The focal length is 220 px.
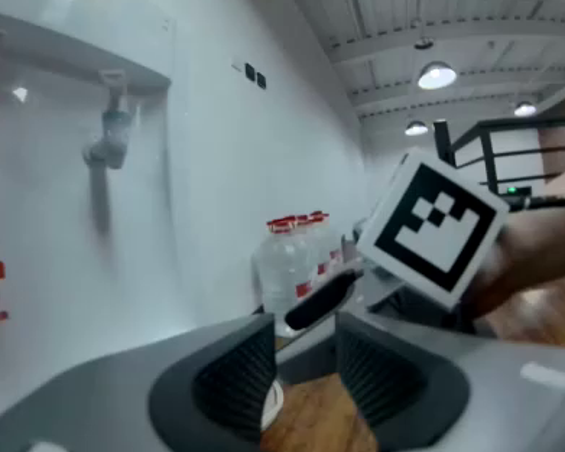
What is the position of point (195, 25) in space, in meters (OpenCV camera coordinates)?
(-0.393, -0.877, 0.696)

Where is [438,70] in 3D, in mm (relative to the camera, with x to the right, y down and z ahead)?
(1580, -1554, 1576)

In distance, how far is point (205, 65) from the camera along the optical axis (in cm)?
77.1

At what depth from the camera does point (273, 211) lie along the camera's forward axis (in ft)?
3.87

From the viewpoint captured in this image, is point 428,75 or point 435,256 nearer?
point 435,256

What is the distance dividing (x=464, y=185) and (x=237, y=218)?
0.90m

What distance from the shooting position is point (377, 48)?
2.00 metres

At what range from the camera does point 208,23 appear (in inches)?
29.90

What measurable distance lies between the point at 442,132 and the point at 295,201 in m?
1.45

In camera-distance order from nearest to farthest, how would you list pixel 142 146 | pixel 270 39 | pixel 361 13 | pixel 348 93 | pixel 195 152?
pixel 142 146 < pixel 195 152 < pixel 270 39 < pixel 361 13 < pixel 348 93

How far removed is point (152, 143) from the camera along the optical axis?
219 mm

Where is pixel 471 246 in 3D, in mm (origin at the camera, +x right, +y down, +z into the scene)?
(97, 12, 91)

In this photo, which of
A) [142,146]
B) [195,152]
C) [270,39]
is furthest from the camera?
[270,39]

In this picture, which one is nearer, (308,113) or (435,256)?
(435,256)

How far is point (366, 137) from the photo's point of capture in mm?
3817

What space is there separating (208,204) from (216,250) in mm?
180

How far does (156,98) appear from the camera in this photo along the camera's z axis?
21.4 centimetres

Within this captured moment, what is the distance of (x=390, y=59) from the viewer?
2305 mm

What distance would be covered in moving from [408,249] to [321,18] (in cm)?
282.5

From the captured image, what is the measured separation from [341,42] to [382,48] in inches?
20.24

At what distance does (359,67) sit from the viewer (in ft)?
8.26

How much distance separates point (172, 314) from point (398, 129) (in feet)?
14.69
